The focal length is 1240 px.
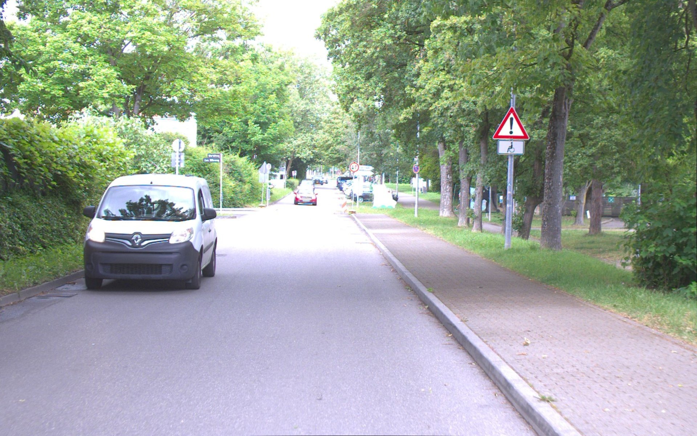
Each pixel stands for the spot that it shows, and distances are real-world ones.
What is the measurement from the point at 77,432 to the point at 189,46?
48224 millimetres

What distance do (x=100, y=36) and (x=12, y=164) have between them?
127 feet

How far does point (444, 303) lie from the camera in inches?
629

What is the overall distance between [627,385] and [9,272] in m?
11.0

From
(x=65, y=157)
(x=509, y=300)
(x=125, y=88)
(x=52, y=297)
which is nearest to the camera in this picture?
(x=509, y=300)

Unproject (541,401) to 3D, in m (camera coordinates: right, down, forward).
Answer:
(1.34, 1.28, 8.54)

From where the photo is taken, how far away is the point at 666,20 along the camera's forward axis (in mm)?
19397

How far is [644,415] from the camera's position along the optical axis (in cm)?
797

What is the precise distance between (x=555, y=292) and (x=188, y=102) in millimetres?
44488

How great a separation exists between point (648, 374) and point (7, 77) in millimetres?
8668

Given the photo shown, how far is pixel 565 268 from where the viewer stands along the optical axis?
21.2 m

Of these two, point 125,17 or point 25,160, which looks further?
point 125,17

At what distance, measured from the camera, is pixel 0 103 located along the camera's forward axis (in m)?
14.8

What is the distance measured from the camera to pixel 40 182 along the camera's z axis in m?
21.6

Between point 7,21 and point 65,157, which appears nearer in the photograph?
point 7,21

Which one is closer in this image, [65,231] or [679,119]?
[679,119]

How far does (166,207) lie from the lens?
21.6 metres

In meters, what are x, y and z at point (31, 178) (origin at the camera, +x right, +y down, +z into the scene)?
(-5.47, -0.61, 21.63)

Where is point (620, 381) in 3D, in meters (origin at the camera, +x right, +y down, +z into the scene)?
(2.08, 1.26, 9.44)

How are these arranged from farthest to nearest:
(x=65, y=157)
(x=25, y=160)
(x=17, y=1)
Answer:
1. (x=65, y=157)
2. (x=25, y=160)
3. (x=17, y=1)

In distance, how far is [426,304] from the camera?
17259 mm

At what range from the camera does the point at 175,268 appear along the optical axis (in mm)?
19257

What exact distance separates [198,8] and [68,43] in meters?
5.90
